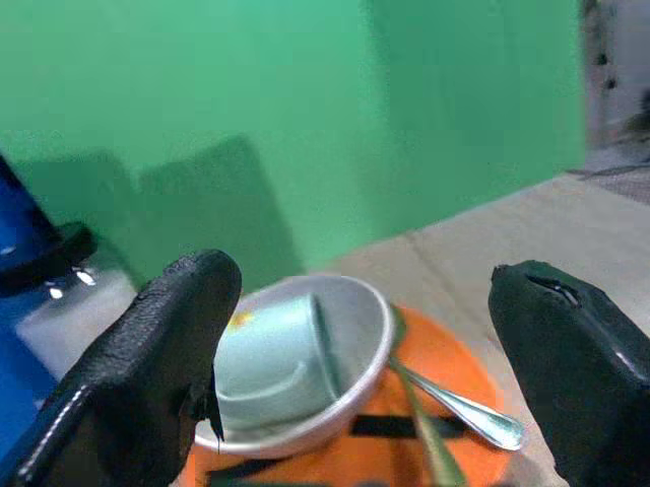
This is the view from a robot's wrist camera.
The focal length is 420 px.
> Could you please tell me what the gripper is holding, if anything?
Nothing, it seems; its fingers are apart
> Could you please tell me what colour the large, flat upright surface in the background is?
Green
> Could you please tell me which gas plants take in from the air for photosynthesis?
Carbon dioxide
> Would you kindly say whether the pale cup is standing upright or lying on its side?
The pale cup is lying on its side.
> What's the camera's distance to the metal spoon near x=461, y=412? Give it in cm. A rough figure will do.
23 centimetres
